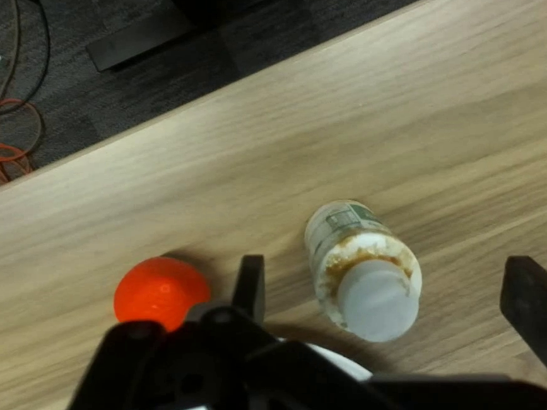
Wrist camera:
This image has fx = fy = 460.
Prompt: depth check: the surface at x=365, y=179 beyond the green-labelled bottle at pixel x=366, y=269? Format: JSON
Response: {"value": true}

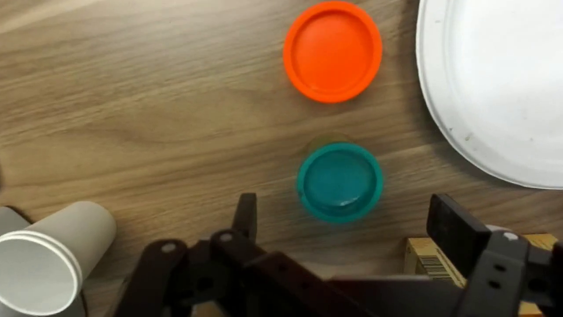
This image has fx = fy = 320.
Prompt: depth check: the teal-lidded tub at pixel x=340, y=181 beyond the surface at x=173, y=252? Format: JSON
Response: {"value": true}

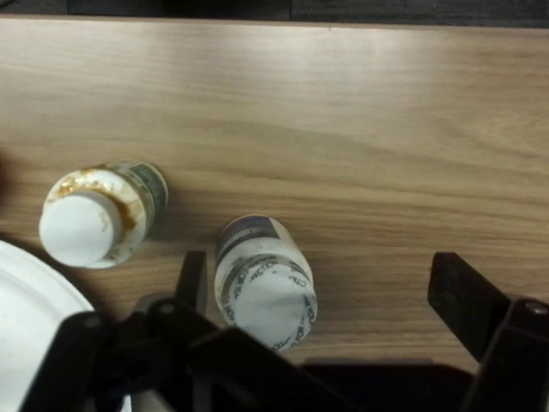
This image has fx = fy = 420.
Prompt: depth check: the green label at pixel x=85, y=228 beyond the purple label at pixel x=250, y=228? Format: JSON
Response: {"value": false}

